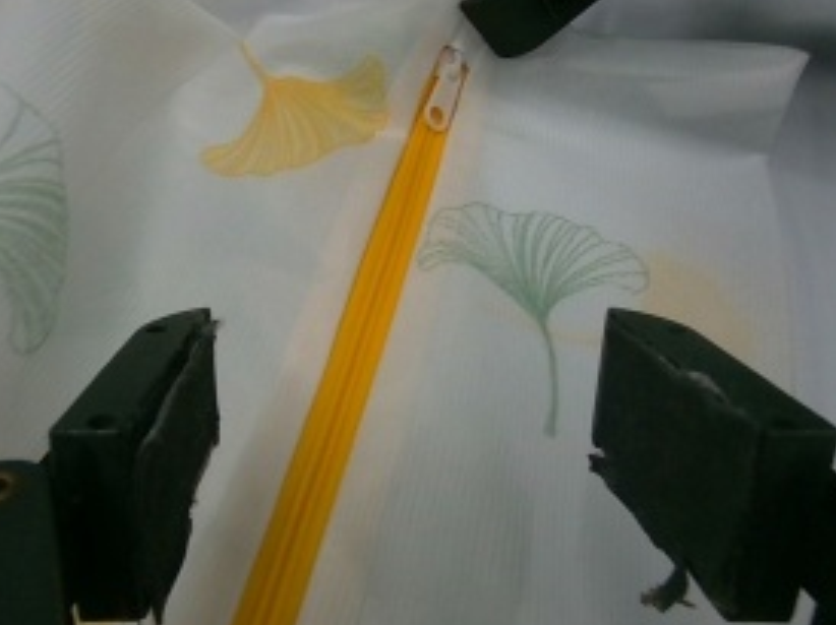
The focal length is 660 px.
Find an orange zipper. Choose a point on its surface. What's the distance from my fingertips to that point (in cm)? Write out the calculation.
Where the fingertips would meet: at (410, 352), depth ≈ 11.4 cm
Orange zipper: at (358, 355), depth ≈ 14.9 cm
Forward = object depth - fingertip depth = 14.9 - 11.4 = 3.5 cm
Right of the fingertips ≈ -0.9 cm
Down from the fingertips ≈ 0.3 cm
Distance = √(forward² + right² + down²) = √(3.5² + (-0.9)² + 0.3²) = 3.6 cm
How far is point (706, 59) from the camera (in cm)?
19.8
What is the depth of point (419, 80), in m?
0.19
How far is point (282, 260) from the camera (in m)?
0.16
